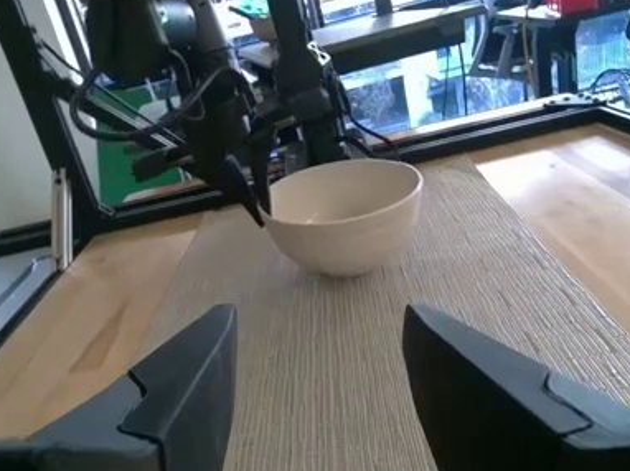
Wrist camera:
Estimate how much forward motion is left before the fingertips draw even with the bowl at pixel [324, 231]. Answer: Something like 0.312 m.
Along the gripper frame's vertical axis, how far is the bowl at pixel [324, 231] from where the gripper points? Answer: Move the gripper 0.094 m down.
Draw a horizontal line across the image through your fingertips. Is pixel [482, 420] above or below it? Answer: In the image, pixel [482, 420] is below the fingertips.
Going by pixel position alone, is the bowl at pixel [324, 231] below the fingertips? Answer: No.
